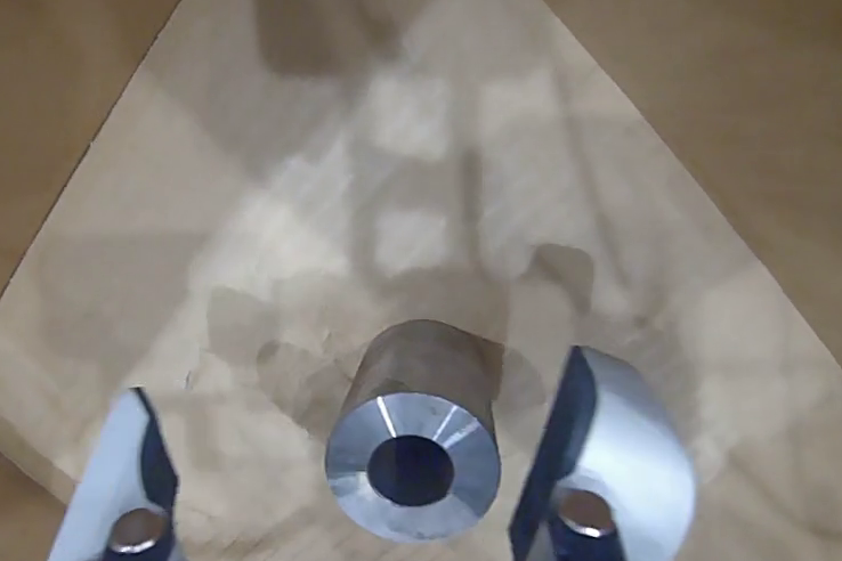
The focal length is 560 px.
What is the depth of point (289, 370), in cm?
17.0
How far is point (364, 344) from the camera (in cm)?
16.3
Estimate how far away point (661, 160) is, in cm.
13.4
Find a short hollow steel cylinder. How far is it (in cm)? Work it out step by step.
Position in the image: (413, 455)
Edges: (332, 430), (493, 430)
Apparent size = 493 - 332 = 161 px
Actual size ≈ 3.4 cm
Distance from the camera = focal length * actual size / apparent size = 560 * 3.4 / 161 = 11.8 cm
